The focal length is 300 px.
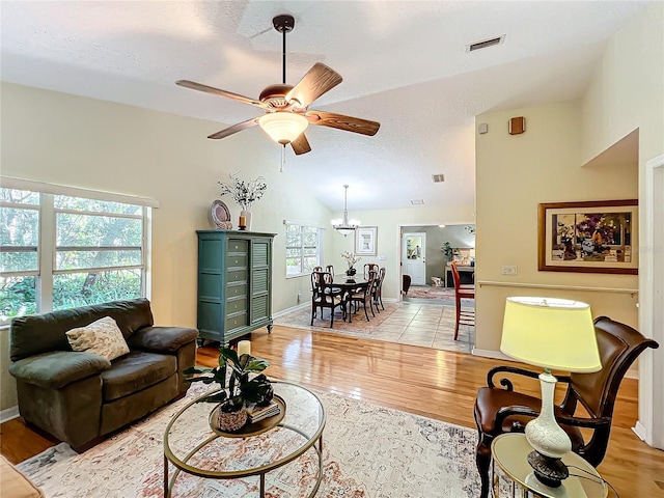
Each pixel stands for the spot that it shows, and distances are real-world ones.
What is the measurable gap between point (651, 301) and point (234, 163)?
4939mm

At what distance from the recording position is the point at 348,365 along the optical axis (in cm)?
357

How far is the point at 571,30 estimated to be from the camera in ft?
7.80

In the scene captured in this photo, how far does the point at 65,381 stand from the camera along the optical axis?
190 cm

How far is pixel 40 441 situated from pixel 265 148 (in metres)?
4.40

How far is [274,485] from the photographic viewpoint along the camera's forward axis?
5.83 feet

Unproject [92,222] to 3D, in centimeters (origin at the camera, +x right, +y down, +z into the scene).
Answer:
(-251, -28, 312)

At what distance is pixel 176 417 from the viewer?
5.80 ft

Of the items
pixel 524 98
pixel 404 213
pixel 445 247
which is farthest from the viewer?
pixel 445 247

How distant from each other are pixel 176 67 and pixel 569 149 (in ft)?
13.8

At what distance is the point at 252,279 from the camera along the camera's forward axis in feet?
14.7

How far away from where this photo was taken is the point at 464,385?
3.08 m

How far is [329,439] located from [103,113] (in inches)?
146

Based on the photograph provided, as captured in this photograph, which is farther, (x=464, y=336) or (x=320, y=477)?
(x=464, y=336)

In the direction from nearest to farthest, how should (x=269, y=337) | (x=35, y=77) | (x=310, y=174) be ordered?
(x=35, y=77) → (x=269, y=337) → (x=310, y=174)

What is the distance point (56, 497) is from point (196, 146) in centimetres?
370

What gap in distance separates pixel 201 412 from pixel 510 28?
11.8ft

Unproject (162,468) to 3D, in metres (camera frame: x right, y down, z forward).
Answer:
(-1.10, 1.42, 1.92)

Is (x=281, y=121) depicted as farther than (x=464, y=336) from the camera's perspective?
No

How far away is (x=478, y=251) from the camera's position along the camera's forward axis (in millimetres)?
3896

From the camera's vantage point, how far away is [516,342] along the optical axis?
136 centimetres

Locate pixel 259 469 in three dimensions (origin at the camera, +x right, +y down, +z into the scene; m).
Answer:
(-0.34, 1.03, 1.38)

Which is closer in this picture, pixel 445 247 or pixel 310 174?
pixel 310 174
